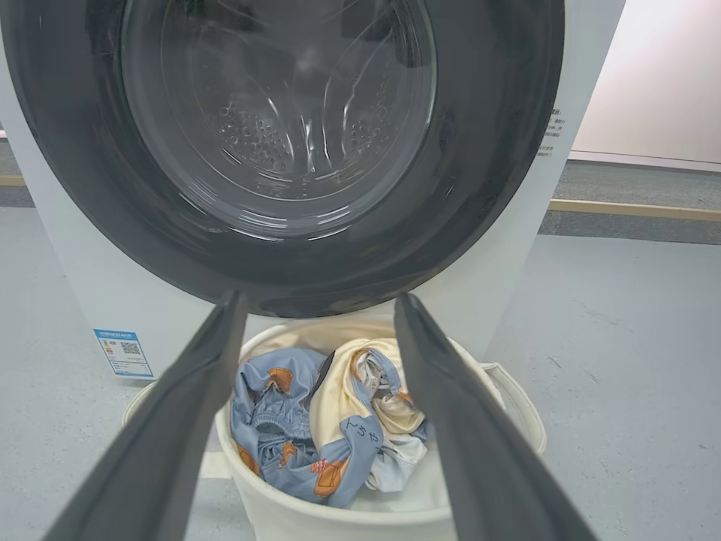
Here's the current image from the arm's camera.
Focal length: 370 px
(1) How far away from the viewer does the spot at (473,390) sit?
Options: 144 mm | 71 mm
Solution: 71 mm
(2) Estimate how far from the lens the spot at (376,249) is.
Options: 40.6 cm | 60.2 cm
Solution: 40.6 cm
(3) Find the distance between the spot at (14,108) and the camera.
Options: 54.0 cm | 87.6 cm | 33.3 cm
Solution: 33.3 cm
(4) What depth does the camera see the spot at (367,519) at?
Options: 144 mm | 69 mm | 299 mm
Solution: 299 mm
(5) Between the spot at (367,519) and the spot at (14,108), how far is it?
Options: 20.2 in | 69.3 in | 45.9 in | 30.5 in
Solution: 20.2 in
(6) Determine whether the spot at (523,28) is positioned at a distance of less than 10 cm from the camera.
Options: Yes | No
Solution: No
